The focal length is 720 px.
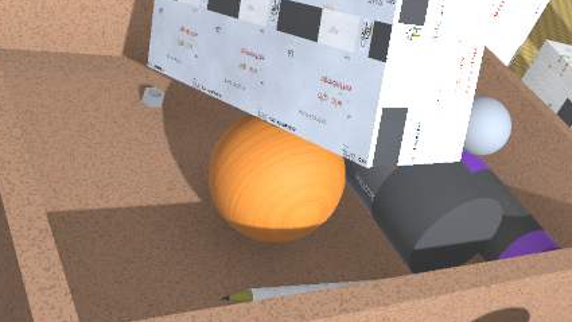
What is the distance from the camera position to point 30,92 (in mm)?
450

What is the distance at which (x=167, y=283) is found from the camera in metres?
0.372

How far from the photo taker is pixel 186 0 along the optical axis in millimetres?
419

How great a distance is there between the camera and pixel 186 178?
439mm

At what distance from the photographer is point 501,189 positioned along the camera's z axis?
0.474m

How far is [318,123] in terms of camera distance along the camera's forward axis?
327 mm

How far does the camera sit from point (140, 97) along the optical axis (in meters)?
0.486
